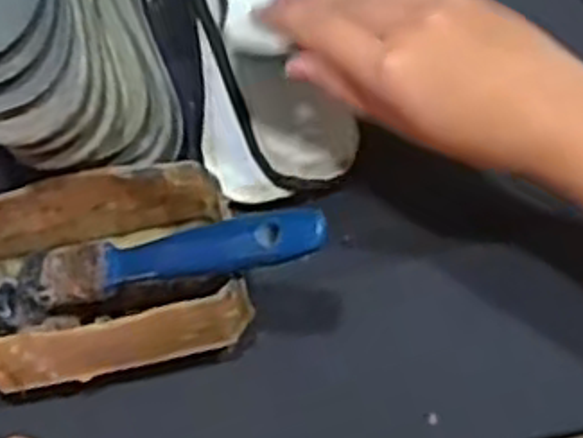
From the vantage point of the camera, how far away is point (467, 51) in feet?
1.322

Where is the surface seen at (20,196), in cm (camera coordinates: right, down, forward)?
(-12.0, -1.0, 46.1)

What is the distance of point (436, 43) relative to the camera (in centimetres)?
40.2

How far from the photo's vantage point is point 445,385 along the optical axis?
48.8 centimetres

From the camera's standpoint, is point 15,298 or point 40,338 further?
point 15,298

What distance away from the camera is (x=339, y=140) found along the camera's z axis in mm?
504

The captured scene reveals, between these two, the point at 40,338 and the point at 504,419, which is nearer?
the point at 40,338

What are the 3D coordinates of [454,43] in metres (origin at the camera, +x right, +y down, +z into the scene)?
(0.063, -0.067, 0.402)

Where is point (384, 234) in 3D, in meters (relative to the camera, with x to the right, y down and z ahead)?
(0.045, 0.007, 0.503)

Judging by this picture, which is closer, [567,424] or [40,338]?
[40,338]

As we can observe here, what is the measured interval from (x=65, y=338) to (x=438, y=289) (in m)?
0.177

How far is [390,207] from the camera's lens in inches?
19.97

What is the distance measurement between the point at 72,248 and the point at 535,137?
0.210 meters

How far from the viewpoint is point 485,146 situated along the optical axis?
409 millimetres

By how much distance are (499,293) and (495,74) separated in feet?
0.432

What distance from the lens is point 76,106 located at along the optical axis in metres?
0.410

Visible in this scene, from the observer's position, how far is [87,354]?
1.464 ft

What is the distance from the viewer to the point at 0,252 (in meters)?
0.487

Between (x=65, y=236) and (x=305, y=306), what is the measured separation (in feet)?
0.388

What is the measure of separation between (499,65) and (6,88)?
0.628 ft

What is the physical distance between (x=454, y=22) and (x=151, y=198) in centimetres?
15.9
